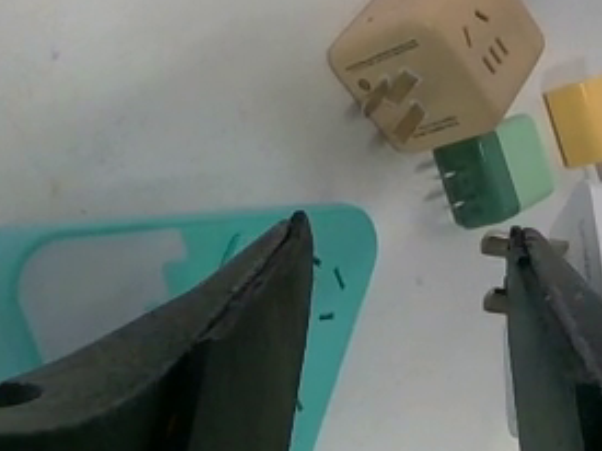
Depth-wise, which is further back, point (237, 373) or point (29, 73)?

Point (29, 73).

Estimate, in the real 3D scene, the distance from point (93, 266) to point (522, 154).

Approximately 20.7 centimetres.

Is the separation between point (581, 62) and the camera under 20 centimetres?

No.

